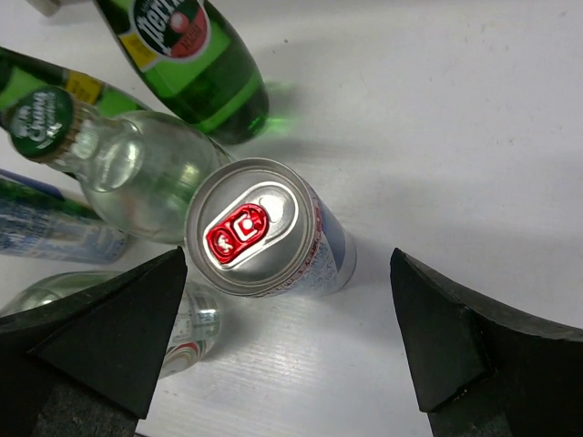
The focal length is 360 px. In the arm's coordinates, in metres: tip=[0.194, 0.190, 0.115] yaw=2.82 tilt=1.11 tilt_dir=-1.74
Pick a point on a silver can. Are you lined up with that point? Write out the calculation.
Silver can: pixel (264, 237)
Where the gripper would land, going straight down: (286, 261)
Offset right in the image ≈ 0.000 m
Offset up in the image ≈ 0.006 m
Image right, in the arm's axes = (cos(yaw), sin(yaw)) = (cos(2.82), sin(2.82)) = (-0.949, 0.316)
Image up, in the arm's axes = (-sin(yaw), cos(yaw)) = (-0.316, -0.949)
Move = offset right × image right + offset up × image up = 0.000 × (-0.949, 0.316) + 0.006 × (-0.316, -0.949) = (-0.002, -0.006) m
Goal = tip + move = (0.194, 0.190) + (-0.002, -0.006) = (0.192, 0.184) m
Length of the move = √((-0.002)² + (-0.006)²) = 0.006 m
Lined up (within 0.02 m)? 0.006 < 0.02, so yes
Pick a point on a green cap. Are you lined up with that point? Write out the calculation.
Green cap: pixel (41, 120)
Where the gripper would land, going straight down: (286, 261)
Offset right in the image ≈ -0.067 m
Offset up in the image ≈ 0.043 m
Image right, in the arm's axes = (cos(yaw), sin(yaw)) = (cos(2.82), sin(2.82)) = (-0.949, 0.316)
Image up, in the arm's axes = (-sin(yaw), cos(yaw)) = (-0.316, -0.949)
Move = offset right × image right + offset up × image up = -0.067 × (-0.949, 0.316) + 0.043 × (-0.316, -0.949) = (0.050, -0.062) m
Goal = tip + move = (0.194, 0.190) + (0.050, -0.062) = (0.244, 0.128) m
Length of the move = √(0.050² + (-0.062)²) = 0.080 m
Lined up (within 0.02 m)? 0.080 ≥ 0.02, so no
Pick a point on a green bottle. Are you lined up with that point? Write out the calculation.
Green bottle: pixel (185, 50)
Where the gripper would land, going straight down: (286, 261)
Offset right in the image ≈ -0.059 m
Offset up in the image ≈ 0.114 m
Image right, in the arm's axes = (cos(yaw), sin(yaw)) = (cos(2.82), sin(2.82)) = (-0.949, 0.316)
Image up, in the arm's axes = (-sin(yaw), cos(yaw)) = (-0.316, -0.949)
Move = offset right × image right + offset up × image up = -0.059 × (-0.949, 0.316) + 0.114 × (-0.316, -0.949) = (0.020, -0.127) m
Goal = tip + move = (0.194, 0.190) + (0.020, -0.127) = (0.214, 0.063) m
Length of the move = √(0.020² + (-0.127)²) = 0.129 m
Lined up (within 0.02 m)? 0.129 ≥ 0.02, so no
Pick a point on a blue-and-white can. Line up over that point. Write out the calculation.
Blue-and-white can: pixel (47, 225)
Where the gripper would land, going straight down: (286, 261)
Offset right in the image ≈ -0.172 m
Offset up in the image ≈ 0.028 m
Image right, in the arm's axes = (cos(yaw), sin(yaw)) = (cos(2.82), sin(2.82)) = (-0.949, 0.316)
Image up, in the arm's axes = (-sin(yaw), cos(yaw)) = (-0.316, -0.949)
Move = offset right × image right + offset up × image up = -0.172 × (-0.949, 0.316) + 0.028 × (-0.316, -0.949) = (0.154, -0.081) m
Goal = tip + move = (0.194, 0.190) + (0.154, -0.081) = (0.348, 0.109) m
Length of the move = √(0.154² + (-0.081)²) = 0.174 m
Already lined up (within 0.02 m)? 0.174 ≥ 0.02, so no
